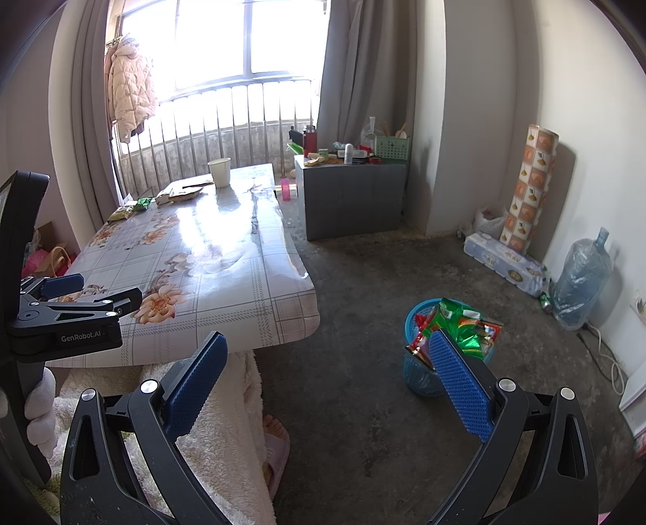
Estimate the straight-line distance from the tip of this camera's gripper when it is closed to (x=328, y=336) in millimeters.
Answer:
716

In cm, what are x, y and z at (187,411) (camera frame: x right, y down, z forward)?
(-5.0, 5.2, 6.6)

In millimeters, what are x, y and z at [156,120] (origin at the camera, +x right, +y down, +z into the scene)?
(-1468, -1221, 1473)

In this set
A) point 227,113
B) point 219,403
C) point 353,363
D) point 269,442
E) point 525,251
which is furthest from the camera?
point 227,113

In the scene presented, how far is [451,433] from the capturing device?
1.680ft

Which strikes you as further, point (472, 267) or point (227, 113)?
point (227, 113)

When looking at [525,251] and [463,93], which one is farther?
[525,251]

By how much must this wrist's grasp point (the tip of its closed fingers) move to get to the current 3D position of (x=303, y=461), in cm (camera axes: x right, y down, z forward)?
(-6.5, 46.2, 34.9)

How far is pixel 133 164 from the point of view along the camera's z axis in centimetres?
163.5

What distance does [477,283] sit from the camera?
1024 mm

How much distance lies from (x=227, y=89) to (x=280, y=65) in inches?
18.24

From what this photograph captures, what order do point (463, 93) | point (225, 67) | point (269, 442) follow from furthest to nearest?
point (225, 67) → point (463, 93) → point (269, 442)

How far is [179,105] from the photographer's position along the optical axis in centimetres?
145.9

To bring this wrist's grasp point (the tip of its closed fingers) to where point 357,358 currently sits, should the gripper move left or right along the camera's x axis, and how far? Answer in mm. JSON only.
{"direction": "right", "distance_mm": 89}

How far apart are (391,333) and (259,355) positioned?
1.487 feet

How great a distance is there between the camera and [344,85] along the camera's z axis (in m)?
1.111

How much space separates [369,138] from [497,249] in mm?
901

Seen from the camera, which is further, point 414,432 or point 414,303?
point 414,303

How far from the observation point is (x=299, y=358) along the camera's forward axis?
2.423ft

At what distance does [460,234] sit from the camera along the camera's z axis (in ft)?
4.416

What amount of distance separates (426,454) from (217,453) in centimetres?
55.7

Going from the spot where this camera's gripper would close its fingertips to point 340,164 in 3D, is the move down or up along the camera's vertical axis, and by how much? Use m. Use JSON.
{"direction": "up", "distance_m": 0.516}

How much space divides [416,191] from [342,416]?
1212 mm

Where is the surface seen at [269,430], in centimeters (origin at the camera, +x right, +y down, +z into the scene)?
(-14.6, 41.6, 50.5)

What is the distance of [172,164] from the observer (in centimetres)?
175.2

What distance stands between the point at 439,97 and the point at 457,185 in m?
0.503

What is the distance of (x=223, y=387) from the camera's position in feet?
0.844
